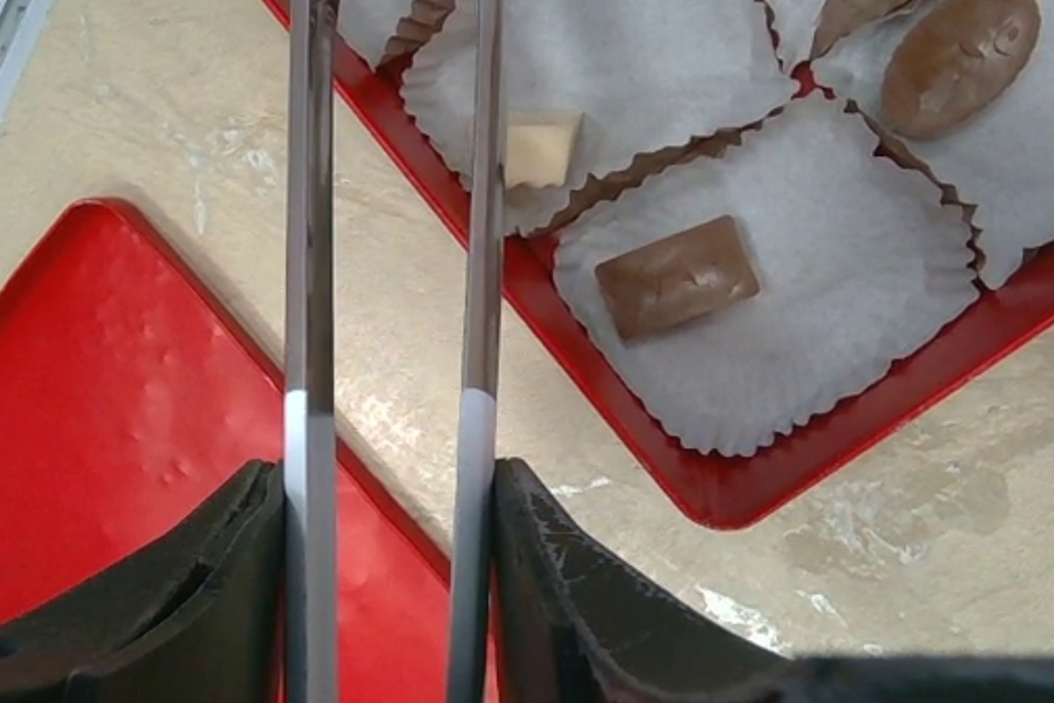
[request] Which side edge of the image, left or right, would the brown chocolate at x=687, y=276 reach if pushed sideways along the longest route out?
[reply] left
[request] If this photo were flipped top to bottom, which half would the part of the tray at x=729, y=491 appear in, right or left?
[reply] right
